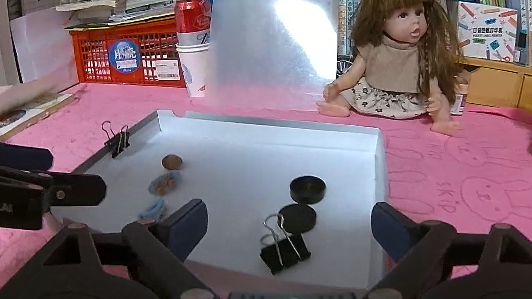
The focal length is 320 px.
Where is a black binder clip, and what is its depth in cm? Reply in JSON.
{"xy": [282, 254], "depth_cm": 22.9}
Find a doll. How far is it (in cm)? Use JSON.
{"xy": [402, 73], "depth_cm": 47.2}
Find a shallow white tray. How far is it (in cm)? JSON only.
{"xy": [242, 164], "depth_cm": 35.6}
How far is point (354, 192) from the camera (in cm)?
31.0
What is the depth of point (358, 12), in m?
0.49
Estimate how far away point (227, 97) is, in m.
0.54
